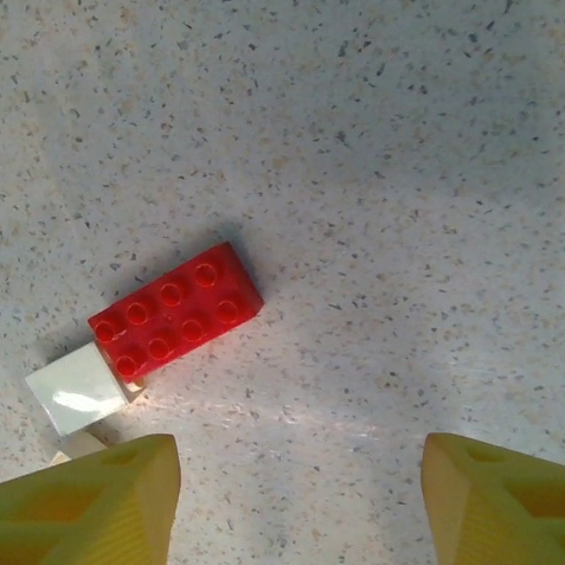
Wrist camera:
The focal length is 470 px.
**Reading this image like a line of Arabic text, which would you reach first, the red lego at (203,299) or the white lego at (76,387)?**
The red lego.

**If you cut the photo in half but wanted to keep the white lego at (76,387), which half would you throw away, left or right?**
Right.

